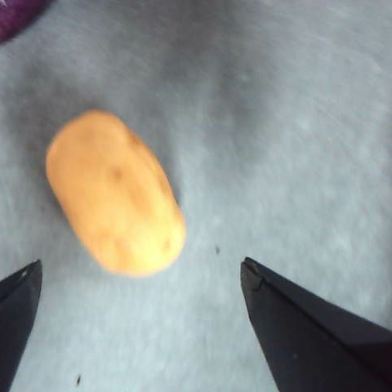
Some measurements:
Relative to where the jaws point in the wrist view, the potato seen at [116, 194] is 1 centimeter up.
Along the tool axis, the potato seen at [116, 194] sits beyond the tool tip by 5 centimeters.
To reach the potato seen at [116, 194], the hand has to go left.
